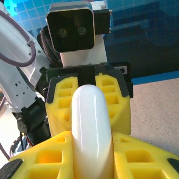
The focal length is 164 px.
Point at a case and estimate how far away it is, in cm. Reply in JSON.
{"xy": [91, 125], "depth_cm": 8.2}
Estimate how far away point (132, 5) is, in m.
0.607
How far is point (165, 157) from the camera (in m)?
0.063
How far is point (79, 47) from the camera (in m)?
0.160
